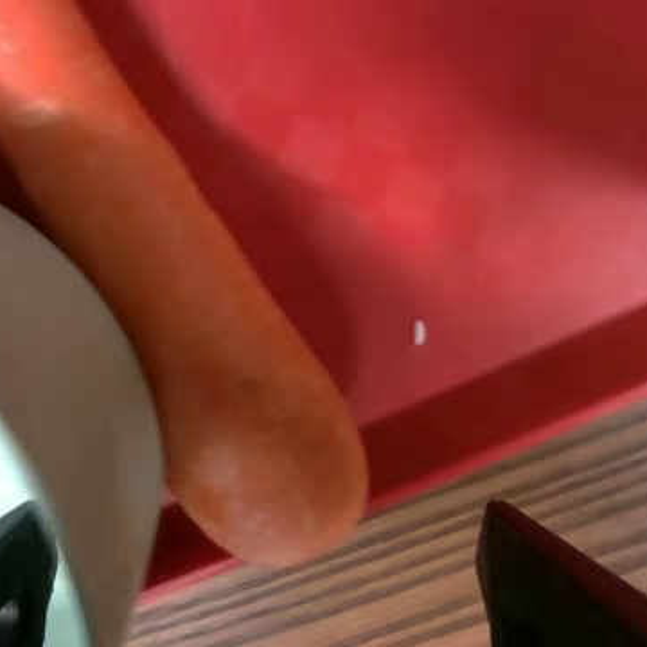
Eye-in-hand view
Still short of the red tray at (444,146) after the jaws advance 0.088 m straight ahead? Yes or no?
no

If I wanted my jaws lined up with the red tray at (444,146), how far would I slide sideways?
Looks like 1.5 in to the right.

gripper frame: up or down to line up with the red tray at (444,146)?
Move up.

